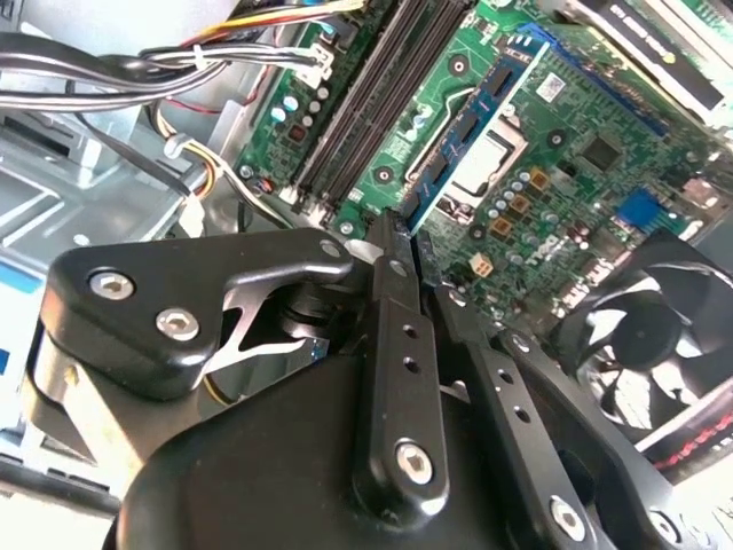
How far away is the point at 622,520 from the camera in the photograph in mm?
82

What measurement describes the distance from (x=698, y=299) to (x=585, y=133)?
4.48 inches

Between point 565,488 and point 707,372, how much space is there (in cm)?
16.5

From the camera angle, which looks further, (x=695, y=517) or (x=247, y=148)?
(x=247, y=148)

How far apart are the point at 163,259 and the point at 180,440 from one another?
37mm

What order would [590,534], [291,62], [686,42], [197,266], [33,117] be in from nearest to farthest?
[590,534] < [197,266] < [291,62] < [686,42] < [33,117]

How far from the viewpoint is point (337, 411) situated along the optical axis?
0.078 m

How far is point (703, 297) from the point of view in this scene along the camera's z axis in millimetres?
212

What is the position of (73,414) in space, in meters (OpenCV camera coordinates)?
(-0.049, 0.024, 0.076)

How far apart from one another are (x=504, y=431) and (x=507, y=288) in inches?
10.15

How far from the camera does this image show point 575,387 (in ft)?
0.363

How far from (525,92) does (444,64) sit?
0.161 feet

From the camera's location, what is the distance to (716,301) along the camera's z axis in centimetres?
20.5

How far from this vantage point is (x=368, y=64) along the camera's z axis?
24.0 cm

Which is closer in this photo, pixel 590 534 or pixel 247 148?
pixel 590 534

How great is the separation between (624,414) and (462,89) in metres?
0.190

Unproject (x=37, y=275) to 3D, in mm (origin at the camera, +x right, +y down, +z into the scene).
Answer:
(-108, 1, 147)

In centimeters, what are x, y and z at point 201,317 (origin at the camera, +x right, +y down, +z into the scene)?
(-2.8, 0.8, 7.8)

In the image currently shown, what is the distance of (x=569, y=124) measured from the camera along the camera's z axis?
26.6 centimetres

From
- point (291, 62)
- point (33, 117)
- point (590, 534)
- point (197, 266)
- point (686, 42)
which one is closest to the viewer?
point (590, 534)

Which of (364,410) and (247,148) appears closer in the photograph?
(364,410)

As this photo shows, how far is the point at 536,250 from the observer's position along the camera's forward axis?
310mm

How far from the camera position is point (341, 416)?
7.7 cm
